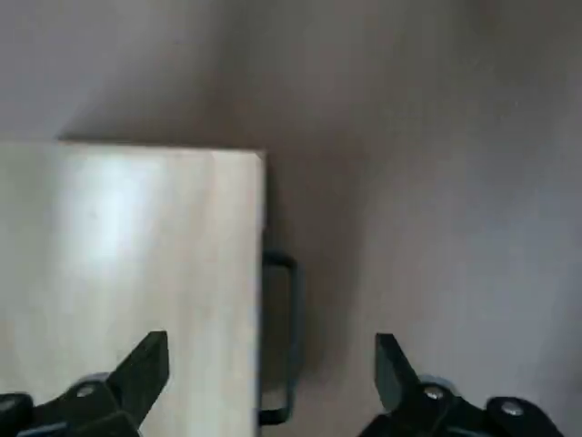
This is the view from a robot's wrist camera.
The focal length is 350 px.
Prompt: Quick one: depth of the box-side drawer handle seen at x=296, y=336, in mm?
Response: 489

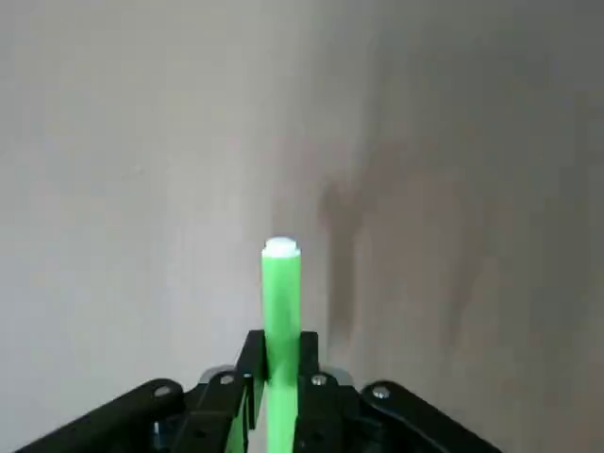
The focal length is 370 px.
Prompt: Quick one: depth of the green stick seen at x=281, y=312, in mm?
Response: 140

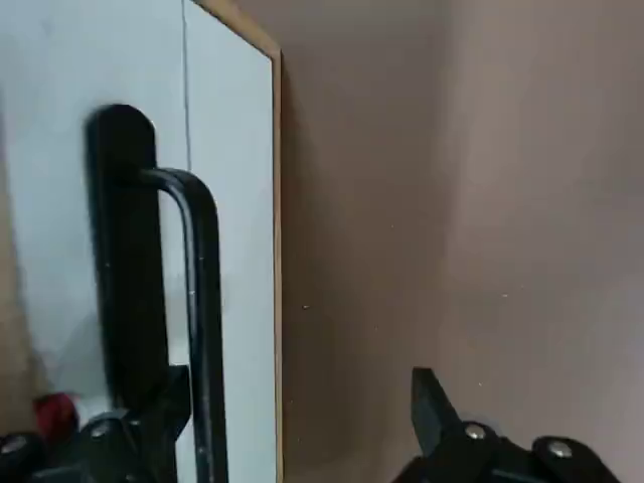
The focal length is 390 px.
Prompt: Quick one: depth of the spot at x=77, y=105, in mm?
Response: 117

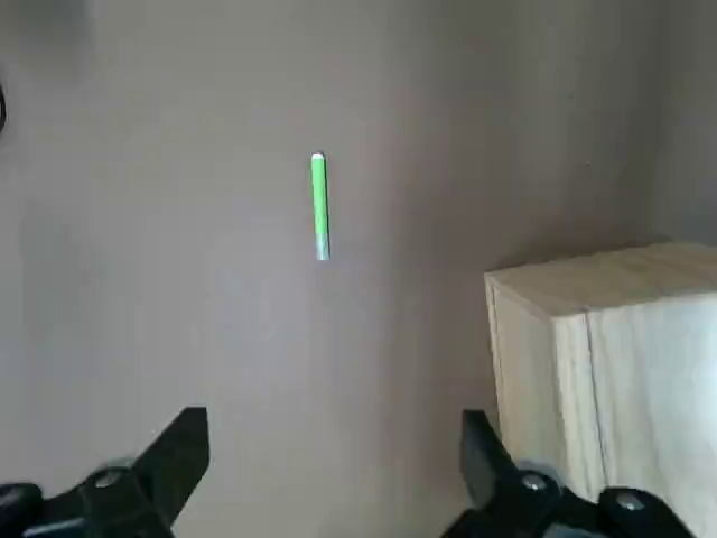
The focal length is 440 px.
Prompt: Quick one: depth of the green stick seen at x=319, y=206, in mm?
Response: 555

